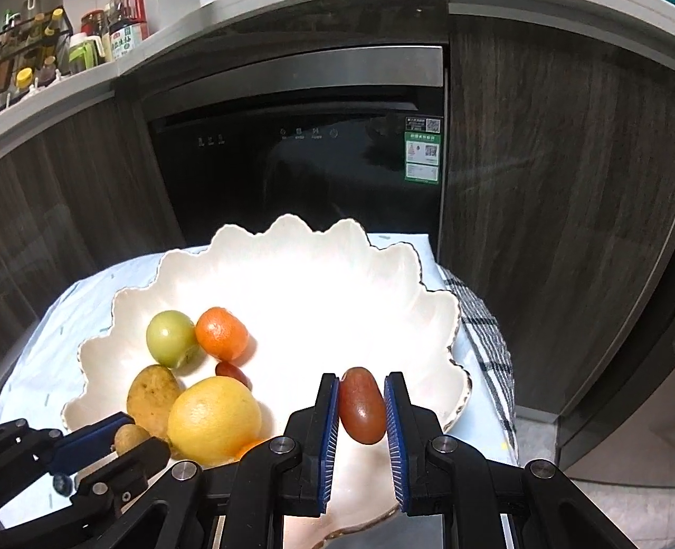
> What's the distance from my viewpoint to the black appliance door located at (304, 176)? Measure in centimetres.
47.1
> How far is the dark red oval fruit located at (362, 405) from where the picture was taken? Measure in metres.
0.107
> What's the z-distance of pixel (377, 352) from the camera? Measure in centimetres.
23.5
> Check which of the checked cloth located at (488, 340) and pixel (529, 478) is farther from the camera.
checked cloth located at (488, 340)
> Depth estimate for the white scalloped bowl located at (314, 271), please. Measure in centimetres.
28.8
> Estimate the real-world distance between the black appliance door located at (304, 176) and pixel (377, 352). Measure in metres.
0.322
